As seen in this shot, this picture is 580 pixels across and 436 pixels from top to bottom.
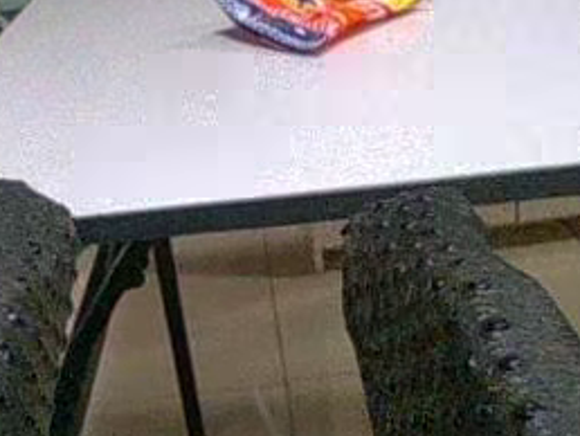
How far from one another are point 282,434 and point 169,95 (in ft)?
2.572

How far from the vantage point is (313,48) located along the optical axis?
0.613 m

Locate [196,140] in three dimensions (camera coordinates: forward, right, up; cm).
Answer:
(50.6, -5.3, 4.4)

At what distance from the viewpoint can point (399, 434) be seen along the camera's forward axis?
0.090 meters

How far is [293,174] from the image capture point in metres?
0.454

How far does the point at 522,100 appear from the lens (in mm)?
501

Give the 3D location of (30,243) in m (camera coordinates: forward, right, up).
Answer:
(0.087, -0.026, -0.003)

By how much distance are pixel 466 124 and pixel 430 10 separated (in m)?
0.202

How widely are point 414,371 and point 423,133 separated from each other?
40.1 centimetres

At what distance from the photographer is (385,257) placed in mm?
97

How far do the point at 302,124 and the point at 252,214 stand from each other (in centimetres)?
8.4

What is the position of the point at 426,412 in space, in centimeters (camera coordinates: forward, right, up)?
(8.3, 1.1, -1.7)

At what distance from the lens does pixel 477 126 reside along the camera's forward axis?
47.9 cm

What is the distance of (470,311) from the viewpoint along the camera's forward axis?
0.263 ft

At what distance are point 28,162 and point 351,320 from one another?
0.431 m

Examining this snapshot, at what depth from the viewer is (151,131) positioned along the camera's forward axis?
0.528 meters

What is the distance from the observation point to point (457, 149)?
1.503 ft
